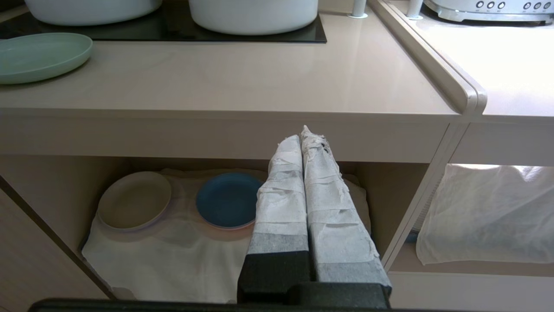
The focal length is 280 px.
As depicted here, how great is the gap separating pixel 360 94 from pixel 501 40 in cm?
44.1

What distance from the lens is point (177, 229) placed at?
2.330ft

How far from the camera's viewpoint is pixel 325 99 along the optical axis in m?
0.404

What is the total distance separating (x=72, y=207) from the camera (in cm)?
68.4

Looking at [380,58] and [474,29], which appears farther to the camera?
[474,29]

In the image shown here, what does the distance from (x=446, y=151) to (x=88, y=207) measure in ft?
2.742

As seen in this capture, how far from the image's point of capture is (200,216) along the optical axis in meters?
0.724

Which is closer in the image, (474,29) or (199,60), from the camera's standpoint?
(199,60)

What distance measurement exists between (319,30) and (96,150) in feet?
1.666

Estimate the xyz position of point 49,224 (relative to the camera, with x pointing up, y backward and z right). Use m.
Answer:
(-0.150, -0.621, -0.514)

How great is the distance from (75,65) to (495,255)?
1.044 metres

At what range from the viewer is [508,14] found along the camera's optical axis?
25.80 inches

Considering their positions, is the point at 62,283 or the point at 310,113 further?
the point at 62,283

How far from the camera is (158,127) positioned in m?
0.407

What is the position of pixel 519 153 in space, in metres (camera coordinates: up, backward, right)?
(0.007, -0.424, 0.372)

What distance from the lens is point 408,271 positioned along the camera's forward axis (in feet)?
2.326

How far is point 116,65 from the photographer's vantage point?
0.499 m
